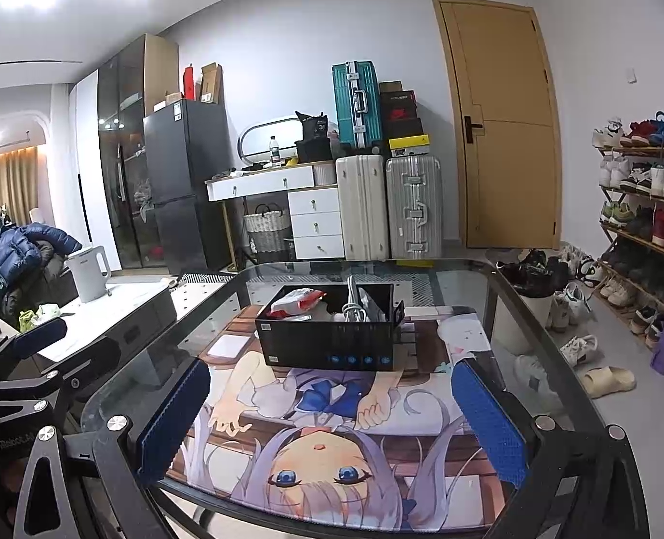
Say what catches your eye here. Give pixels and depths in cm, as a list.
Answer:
- black box (326,335): 35.5 cm

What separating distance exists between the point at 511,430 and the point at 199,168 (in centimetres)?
238.1

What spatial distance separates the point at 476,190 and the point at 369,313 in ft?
6.775

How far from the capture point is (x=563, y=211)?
1.852 metres

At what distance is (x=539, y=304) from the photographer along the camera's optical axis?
826 mm

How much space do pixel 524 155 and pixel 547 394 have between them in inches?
88.54

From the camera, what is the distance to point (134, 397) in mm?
321

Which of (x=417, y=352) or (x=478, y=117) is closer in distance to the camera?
(x=417, y=352)

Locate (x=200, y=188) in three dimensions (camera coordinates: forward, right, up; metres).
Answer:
(2.050, -1.001, 0.626)

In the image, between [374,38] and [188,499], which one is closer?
[188,499]

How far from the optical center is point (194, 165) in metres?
1.976

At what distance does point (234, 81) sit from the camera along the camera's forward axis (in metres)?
2.115

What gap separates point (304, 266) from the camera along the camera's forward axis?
0.877 metres

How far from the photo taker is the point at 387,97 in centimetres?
170.0

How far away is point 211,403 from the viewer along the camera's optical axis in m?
0.317

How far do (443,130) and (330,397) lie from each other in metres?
2.172

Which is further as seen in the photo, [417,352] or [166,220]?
[166,220]

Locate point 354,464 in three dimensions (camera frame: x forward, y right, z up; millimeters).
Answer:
(229, 21, -179)
